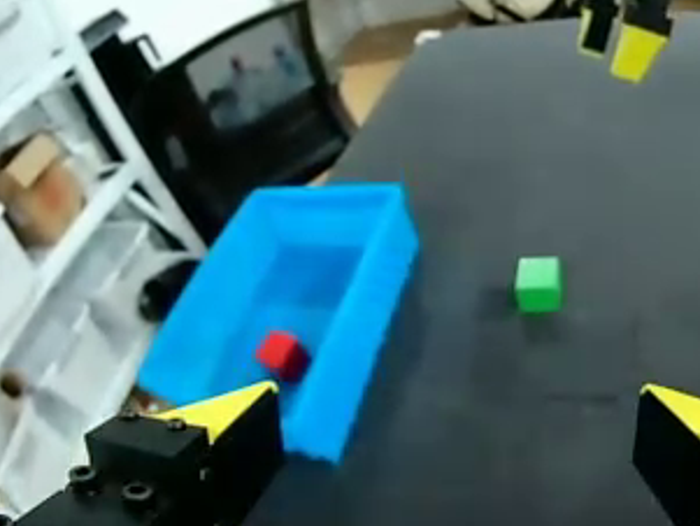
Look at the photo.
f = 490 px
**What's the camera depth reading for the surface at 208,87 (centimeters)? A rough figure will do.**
Depth: 111 cm.

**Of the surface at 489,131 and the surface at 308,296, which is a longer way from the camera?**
The surface at 489,131 is more distant.

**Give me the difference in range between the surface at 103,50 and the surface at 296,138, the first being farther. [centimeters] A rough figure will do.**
Looks like 24 cm.

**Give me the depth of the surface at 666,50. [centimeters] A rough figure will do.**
I'd say 54 cm.

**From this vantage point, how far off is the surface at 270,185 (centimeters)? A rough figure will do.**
The surface at 270,185 sits about 133 cm away.

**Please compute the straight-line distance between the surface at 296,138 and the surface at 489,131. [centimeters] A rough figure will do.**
84 cm or so.

